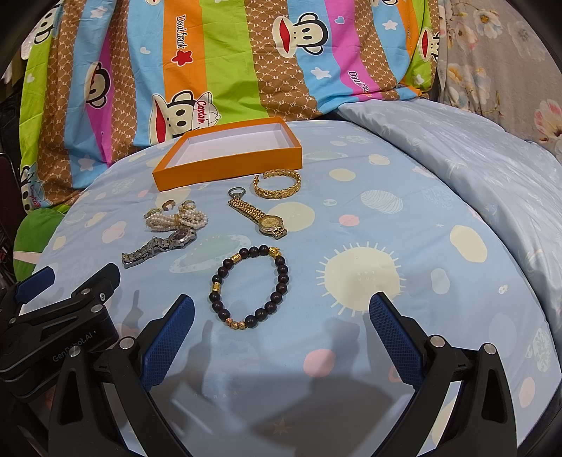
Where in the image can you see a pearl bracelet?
(176, 220)

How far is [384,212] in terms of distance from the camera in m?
0.206

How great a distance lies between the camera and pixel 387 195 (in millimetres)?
229

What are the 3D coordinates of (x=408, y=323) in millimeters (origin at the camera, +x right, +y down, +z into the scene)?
(54, 37, 76)

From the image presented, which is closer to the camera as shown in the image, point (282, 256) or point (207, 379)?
point (207, 379)

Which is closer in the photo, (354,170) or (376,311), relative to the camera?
(376,311)

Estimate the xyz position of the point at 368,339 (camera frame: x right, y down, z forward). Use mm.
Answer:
(55, 65, 119)

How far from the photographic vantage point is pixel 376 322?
10.1cm

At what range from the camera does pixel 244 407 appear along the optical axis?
0.309 feet

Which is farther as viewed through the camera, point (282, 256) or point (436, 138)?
point (436, 138)

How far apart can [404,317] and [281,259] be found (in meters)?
0.102

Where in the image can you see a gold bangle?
(278, 183)

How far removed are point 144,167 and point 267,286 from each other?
36.9 centimetres

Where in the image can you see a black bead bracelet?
(251, 287)

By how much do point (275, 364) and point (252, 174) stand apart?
22.9 centimetres

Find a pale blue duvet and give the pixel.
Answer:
(474, 169)

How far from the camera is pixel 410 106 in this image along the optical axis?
1.732ft

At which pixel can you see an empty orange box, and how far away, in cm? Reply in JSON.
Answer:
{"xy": [228, 165], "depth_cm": 26.3}

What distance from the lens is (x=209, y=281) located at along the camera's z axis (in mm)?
160

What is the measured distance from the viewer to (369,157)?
0.308 metres

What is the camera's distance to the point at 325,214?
20.9cm

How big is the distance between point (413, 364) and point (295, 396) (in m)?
0.071

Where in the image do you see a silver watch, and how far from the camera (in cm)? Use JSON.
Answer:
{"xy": [158, 244], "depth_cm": 18.4}
